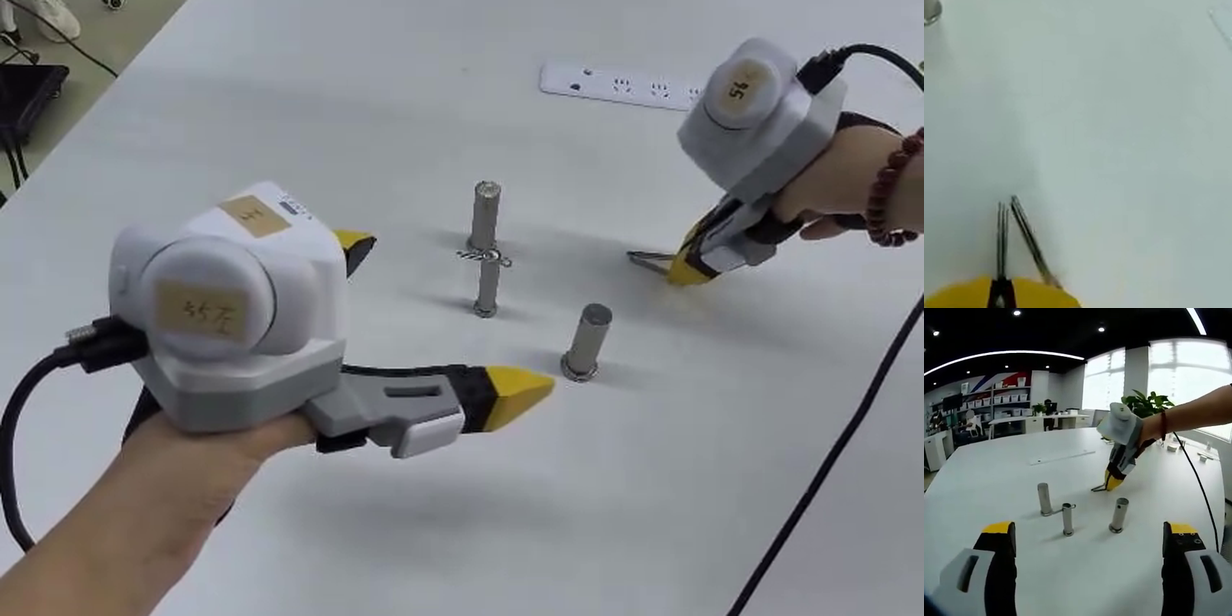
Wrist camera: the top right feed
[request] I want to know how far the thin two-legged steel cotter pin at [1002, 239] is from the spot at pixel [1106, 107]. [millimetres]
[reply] 90 mm
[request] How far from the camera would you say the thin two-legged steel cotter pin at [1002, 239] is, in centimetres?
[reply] 12.5 cm
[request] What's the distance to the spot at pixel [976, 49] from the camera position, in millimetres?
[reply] 149 mm
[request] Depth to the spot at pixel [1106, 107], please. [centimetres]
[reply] 16.4 cm
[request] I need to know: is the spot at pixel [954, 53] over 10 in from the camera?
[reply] no
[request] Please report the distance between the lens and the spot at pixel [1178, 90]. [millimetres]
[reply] 187 mm
